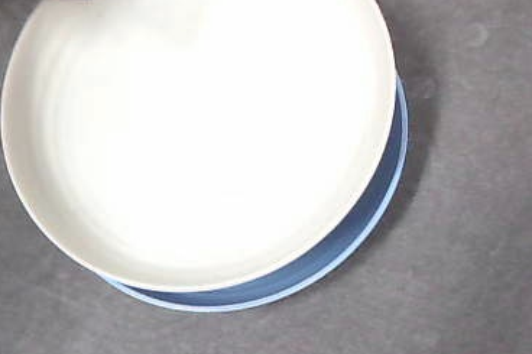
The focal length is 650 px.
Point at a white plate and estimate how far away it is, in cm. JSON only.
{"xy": [200, 93], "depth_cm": 36.7}
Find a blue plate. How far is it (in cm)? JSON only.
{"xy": [372, 201], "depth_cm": 32.8}
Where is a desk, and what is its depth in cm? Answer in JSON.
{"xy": [516, 252], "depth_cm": 32.5}
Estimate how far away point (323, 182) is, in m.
0.334
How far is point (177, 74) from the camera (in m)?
0.370
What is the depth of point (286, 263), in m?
0.317
